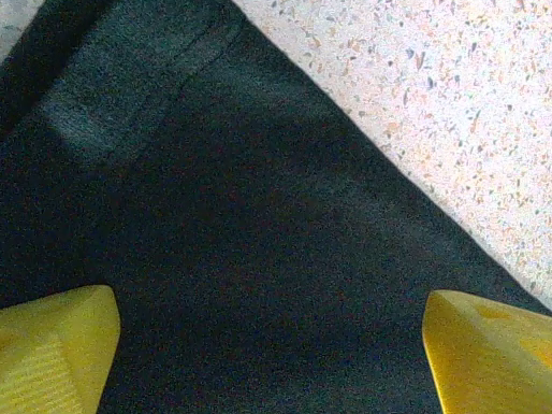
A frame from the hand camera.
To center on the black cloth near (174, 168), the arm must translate left.
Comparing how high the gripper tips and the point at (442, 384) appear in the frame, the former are higher.
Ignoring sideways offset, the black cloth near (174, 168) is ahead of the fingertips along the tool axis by 0.8 inches.
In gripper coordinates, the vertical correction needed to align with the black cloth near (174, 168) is 1.0 inches up.
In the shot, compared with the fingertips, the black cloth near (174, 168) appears higher.
